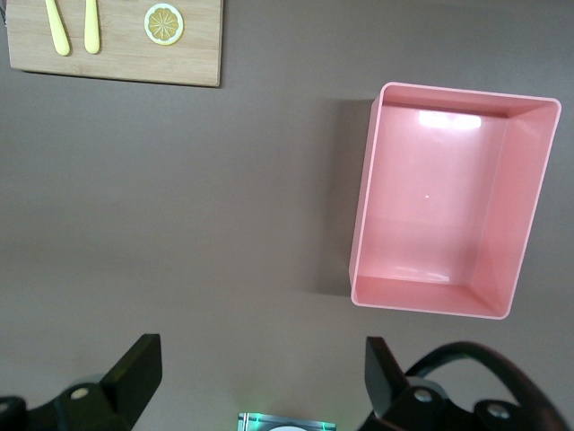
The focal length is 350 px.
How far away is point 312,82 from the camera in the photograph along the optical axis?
553 millimetres

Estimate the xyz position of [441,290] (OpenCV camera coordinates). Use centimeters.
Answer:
(26.2, 12.6, 59.4)

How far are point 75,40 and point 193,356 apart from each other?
1.888 feet

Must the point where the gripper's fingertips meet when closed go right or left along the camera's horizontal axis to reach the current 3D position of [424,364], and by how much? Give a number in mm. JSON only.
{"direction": "right", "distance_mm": 208}

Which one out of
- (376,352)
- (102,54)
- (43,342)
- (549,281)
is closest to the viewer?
(376,352)

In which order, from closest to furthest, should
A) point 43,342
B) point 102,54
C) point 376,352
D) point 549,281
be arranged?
1. point 376,352
2. point 102,54
3. point 549,281
4. point 43,342

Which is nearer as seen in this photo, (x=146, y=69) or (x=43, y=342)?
(x=146, y=69)

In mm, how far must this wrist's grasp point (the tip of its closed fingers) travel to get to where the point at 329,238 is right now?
450

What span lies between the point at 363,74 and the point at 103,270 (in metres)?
0.564

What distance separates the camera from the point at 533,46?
53.3 centimetres

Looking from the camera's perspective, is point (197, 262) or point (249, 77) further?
point (197, 262)

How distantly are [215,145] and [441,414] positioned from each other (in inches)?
21.07

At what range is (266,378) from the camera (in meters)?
0.667

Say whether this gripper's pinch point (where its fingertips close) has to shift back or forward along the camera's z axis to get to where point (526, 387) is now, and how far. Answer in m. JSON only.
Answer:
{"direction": "back", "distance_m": 0.044}

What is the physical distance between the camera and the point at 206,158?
58.2 cm

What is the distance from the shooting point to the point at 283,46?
54.2cm

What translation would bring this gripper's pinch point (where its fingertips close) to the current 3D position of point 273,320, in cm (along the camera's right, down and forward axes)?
(-1.7, 13.1, 47.7)

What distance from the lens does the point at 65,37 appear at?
20.80 inches

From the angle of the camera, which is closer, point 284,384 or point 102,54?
point 102,54

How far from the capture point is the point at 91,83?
559mm

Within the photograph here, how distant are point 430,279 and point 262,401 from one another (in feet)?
1.315

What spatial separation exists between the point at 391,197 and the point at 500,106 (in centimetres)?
20.8

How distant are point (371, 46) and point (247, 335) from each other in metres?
0.542

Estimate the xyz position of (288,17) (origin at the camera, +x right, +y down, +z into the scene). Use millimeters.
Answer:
(-1, -308, 533)

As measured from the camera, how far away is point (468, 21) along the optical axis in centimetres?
52.8

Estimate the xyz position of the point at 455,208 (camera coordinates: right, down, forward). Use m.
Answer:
(0.283, -0.014, 0.589)

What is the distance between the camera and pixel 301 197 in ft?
1.943
